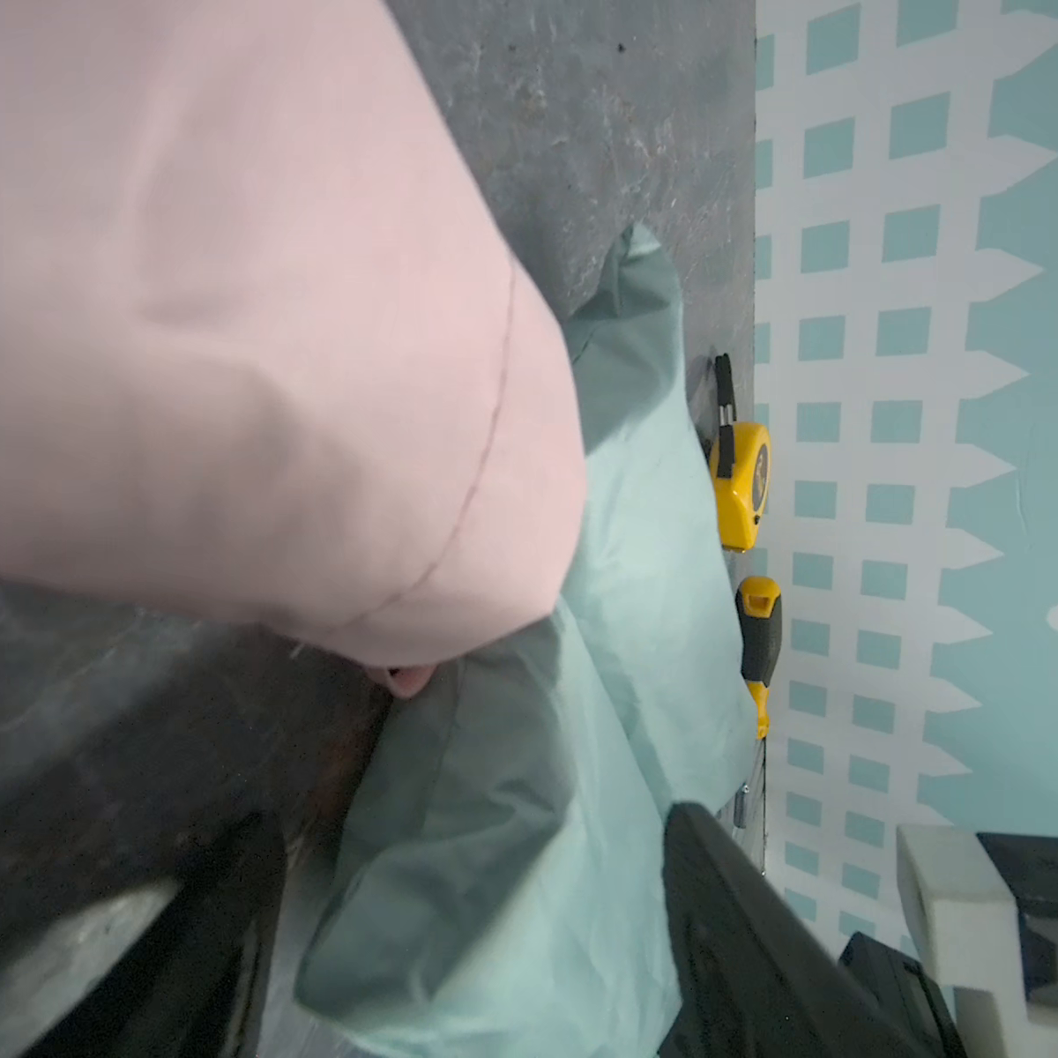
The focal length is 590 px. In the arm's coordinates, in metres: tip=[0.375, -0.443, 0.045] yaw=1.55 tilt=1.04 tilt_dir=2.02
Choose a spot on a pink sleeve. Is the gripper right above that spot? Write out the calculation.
Pink sleeve: at (78, 299)
Where the gripper would land: (379, 812)
Gap right in the image ≈ -0.058 m
Gap up in the image ≈ 0.066 m
Image right, in the arm's axes = (cos(yaw), sin(yaw)) = (cos(1.55), sin(1.55)) = (0.021, 1.000)
Image up, in the arm's axes = (-sin(yaw), cos(yaw)) = (-1.000, 0.021)
Move = gap right * image right + gap up * image up = -0.058 * (0.021, 1.000) + 0.066 * (-1.000, 0.021) = (-0.067, -0.057) m
Goal = tip + move = (0.375, -0.443) + (-0.067, -0.057) = (0.308, -0.500) m
Distance to move = sqrt((-0.067)^2 + (-0.057)^2) = 0.088 m
Lined up (within 0.02 m)? 0.088 >= 0.02, so no
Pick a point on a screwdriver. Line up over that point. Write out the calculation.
Screwdriver: at (759, 592)
Where the gripper would land: (379, 812)
Gap right in the image ≈ 0.355 m
Gap up in the image ≈ -0.020 m (measured in the arm's xy plane; from this camera angle, the point appears above the landing spot)
Image right, in the arm's axes = (cos(yaw), sin(yaw)) = (cos(1.55), sin(1.55)) = (0.021, 1.000)
Image up, in the arm's axes = (-sin(yaw), cos(yaw)) = (-1.000, 0.021)
Move = gap right * image right + gap up * image up = 0.355 * (0.021, 1.000) + (-0.020) * (-1.000, 0.021) = (0.027, 0.355) m
Goal = tip + move = (0.375, -0.443) + (0.027, 0.355) = (0.402, -0.088) m
Distance to move = sqrt(0.027^2 + 0.355^2) = 0.356 m
Lined up to begin with (within 0.02 m)? 0.356 >= 0.02, so no
